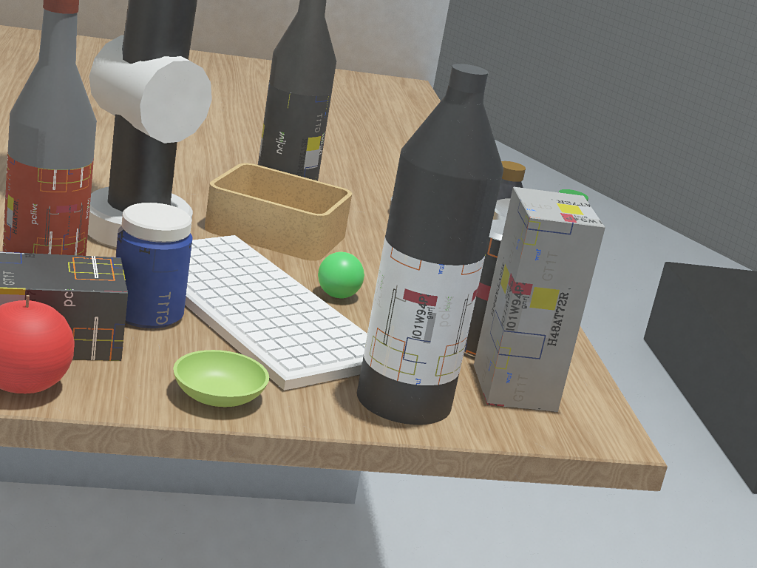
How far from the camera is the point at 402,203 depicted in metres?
1.047

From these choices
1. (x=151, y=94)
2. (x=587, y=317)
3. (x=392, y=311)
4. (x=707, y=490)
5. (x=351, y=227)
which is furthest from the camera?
(x=587, y=317)

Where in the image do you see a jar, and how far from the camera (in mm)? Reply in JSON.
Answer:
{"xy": [154, 262], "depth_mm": 1160}

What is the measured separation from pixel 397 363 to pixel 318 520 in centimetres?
150.7

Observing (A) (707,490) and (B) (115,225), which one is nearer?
(B) (115,225)

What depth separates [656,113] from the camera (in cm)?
456.4

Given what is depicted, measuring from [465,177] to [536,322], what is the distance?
183 millimetres

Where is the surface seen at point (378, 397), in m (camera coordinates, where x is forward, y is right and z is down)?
(1.109, 0.000, 0.100)

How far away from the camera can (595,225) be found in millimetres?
1101

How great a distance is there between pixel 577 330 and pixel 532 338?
42mm

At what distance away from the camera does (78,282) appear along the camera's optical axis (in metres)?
1.102

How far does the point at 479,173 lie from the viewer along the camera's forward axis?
40.30 inches

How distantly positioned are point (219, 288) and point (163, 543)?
1241mm

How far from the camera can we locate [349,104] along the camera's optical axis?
6.626 feet

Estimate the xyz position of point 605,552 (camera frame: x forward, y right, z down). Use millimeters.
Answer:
(2599, 468, 555)

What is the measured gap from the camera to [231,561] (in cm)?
236.4

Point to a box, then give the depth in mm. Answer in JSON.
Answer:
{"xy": [537, 299], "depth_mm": 1125}

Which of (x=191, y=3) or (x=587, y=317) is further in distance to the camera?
(x=587, y=317)

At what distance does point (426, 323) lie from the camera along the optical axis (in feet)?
3.510
